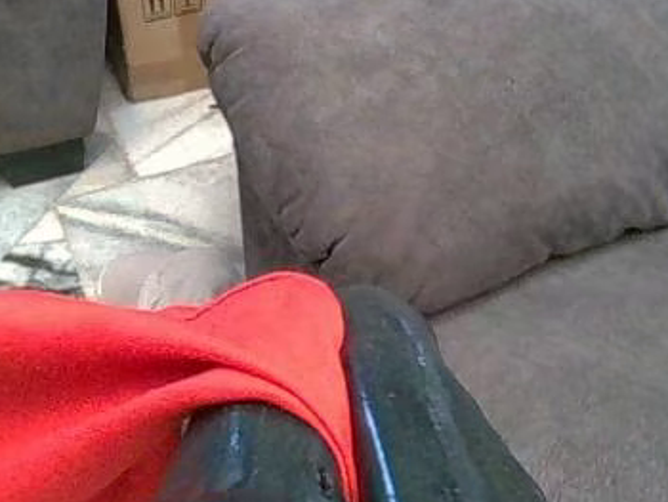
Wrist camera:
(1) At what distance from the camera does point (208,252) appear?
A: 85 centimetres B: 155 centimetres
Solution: A
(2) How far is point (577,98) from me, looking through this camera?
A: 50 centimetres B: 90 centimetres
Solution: A
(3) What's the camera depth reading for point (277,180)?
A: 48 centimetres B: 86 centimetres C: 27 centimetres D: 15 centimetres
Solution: A
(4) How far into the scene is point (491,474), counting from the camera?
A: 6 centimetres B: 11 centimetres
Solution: A
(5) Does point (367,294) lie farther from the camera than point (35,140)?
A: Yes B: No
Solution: B
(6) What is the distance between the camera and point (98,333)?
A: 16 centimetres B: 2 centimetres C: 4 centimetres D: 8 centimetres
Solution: D
